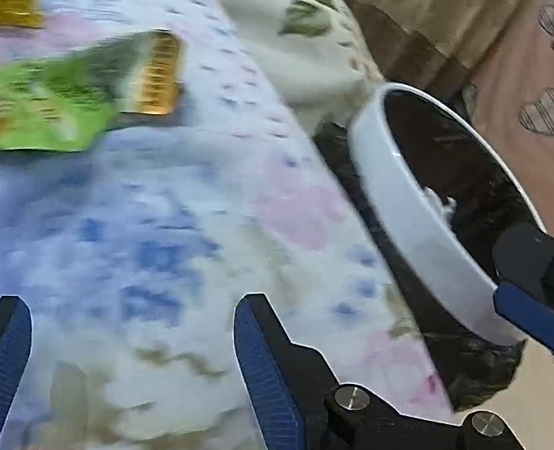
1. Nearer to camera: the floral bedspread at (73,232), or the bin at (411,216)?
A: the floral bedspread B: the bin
A
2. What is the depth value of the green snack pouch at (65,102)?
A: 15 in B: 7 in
B
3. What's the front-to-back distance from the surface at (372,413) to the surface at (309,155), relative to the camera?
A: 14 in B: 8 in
B
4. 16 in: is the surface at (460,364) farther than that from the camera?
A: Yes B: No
B
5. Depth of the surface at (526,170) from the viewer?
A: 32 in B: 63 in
B
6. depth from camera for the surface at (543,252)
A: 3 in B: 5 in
B
